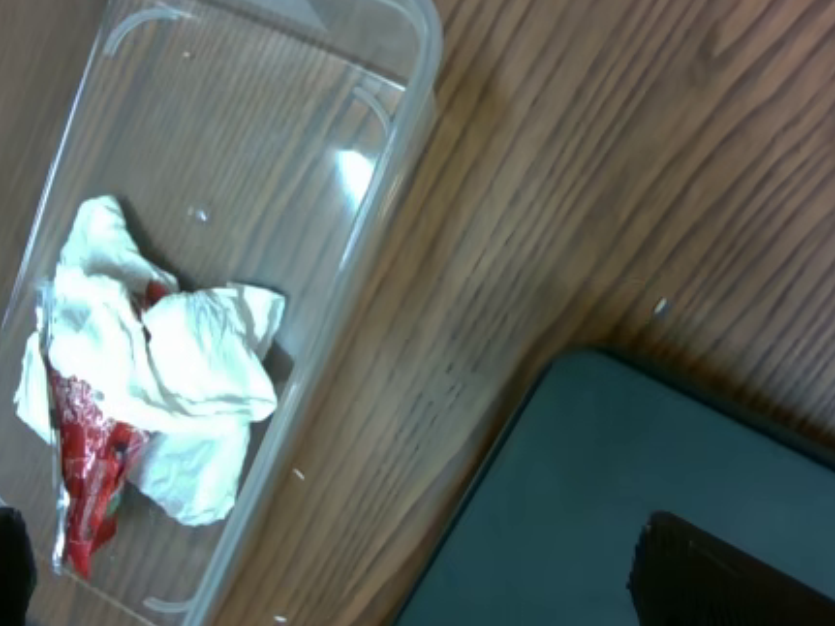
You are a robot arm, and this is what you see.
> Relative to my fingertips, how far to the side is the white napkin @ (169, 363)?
0.067 metres to the left.
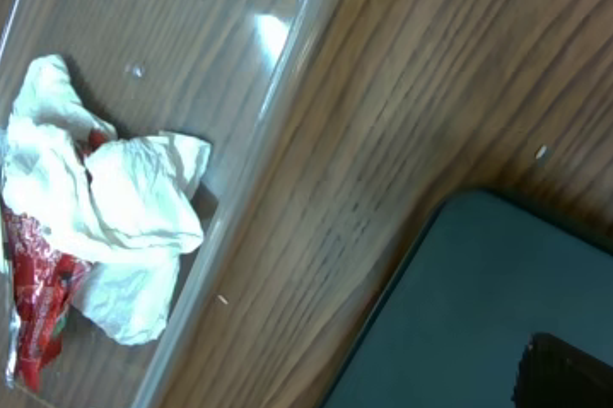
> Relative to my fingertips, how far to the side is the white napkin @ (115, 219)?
0.064 metres to the left.
